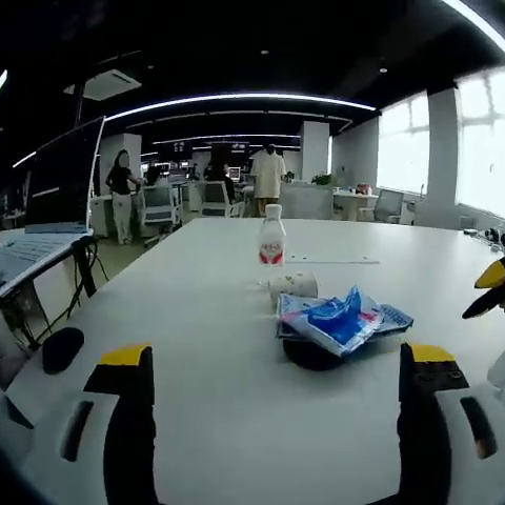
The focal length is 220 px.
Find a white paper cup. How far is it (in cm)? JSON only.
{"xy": [298, 284], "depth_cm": 37.6}
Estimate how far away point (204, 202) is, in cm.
276.8
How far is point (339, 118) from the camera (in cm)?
486.0
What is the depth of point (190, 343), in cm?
29.4
